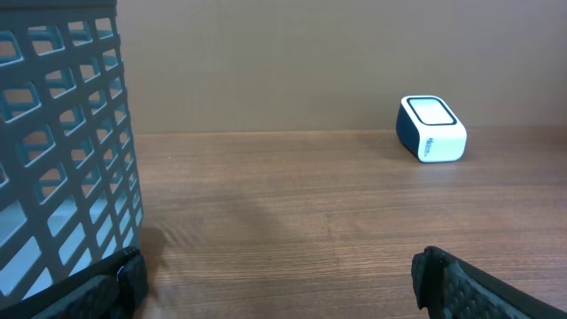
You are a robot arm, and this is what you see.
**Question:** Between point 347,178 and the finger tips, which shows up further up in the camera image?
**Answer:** point 347,178

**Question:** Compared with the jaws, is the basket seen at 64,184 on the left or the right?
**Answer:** left

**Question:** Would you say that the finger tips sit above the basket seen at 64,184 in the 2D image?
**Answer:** no

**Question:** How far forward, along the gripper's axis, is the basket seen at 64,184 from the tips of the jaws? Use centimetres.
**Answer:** around 7 centimetres

